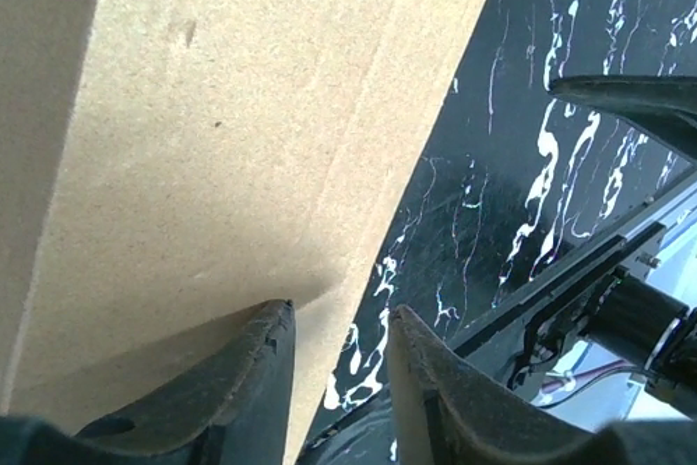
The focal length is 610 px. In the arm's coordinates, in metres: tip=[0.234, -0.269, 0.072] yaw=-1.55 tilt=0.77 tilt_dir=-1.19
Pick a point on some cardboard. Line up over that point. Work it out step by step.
Cardboard: pixel (215, 48)
Where the gripper would land: (320, 300)
Error right in the image: about -0.023 m
Error up in the image: about 0.069 m
Image right, in the arm's axes = (cos(yaw), sin(yaw)) = (cos(-1.55), sin(-1.55)) = (0.021, -1.000)
Image up, in the arm's axes = (-sin(yaw), cos(yaw)) = (1.000, 0.021)
Move = error right * image right + error up * image up = -0.023 * (0.021, -1.000) + 0.069 * (1.000, 0.021) = (0.069, 0.024) m
New position = tip + move = (0.234, -0.269) + (0.069, 0.024) = (0.303, -0.245) m
Distance to move = sqrt(0.069^2 + 0.024^2) = 0.073 m
Lined up to begin with (within 0.02 m)? 0.073 >= 0.02, so no
